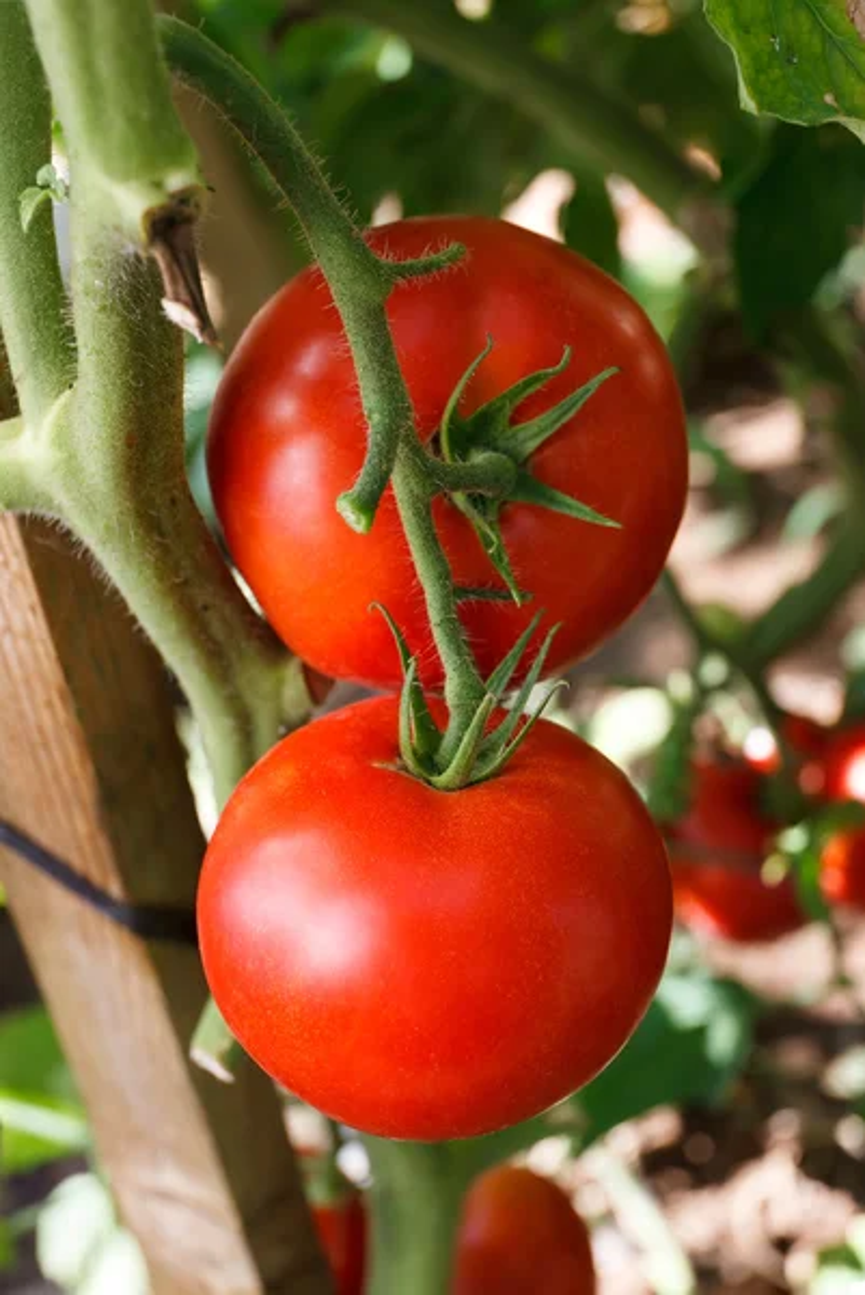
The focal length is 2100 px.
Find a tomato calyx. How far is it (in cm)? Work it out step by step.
Position in the image: (512, 454)
Opposite edges: (490, 337), (514, 601)
Span in pixels = √((514 − 490)² + (601 − 337)²) = 265 px
Physical span ≈ 4.2 cm
Distance from the camera = focal length × physical span / span in pixels = 2100 × 4.2 / 265 = 33.3 cm
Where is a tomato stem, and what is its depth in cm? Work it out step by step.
Position in the image: (367, 348)
Opposite edges: (167, 18), (477, 704)
Span in pixels = √((477 − 167)² + (704 − 18)²) = 753 px
Physical span ≈ 11.0 cm
Distance from the camera = focal length × physical span / span in pixels = 2100 × 11.0 / 753 = 30.7 cm
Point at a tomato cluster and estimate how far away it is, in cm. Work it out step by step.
Position in the image: (335, 814)
Opposite edges: (419, 1138), (471, 219)
Span in pixels = √((471 − 419)² + (1138 − 219)²) = 920 px
Physical span ≈ 14.4 cm
Distance from the camera = focal length × physical span / span in pixels = 2100 × 14.4 / 920 = 32.9 cm
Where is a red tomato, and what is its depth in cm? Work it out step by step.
Position in the image: (438, 342)
Opposite edges: (223, 523), (676, 385)
Span in pixels = √((676 − 223)² + (523 − 385)²) = 474 px
Physical span ≈ 7.8 cm
Distance from the camera = focal length × physical span / span in pixels = 2100 × 7.8 / 474 = 34.6 cm
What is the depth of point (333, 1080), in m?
0.324
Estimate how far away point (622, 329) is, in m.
0.352
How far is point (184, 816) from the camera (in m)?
0.447
